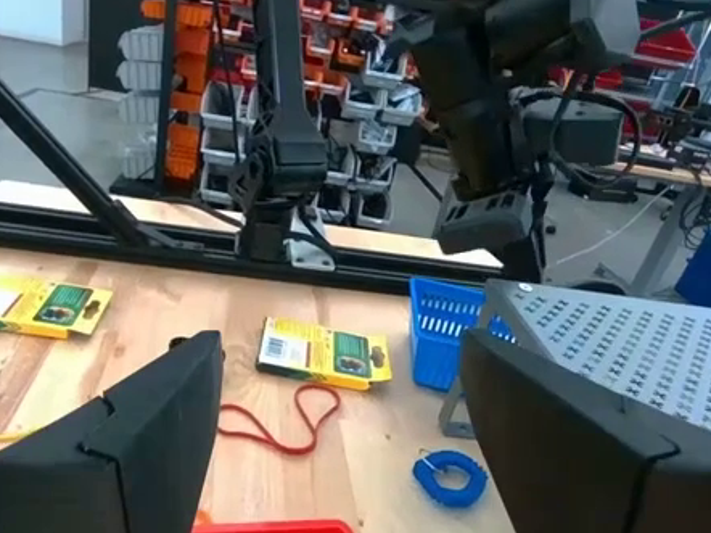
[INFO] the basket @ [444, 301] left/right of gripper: right
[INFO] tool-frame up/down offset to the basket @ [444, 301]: 6.7 inches down
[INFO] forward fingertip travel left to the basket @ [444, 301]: 15.2 inches
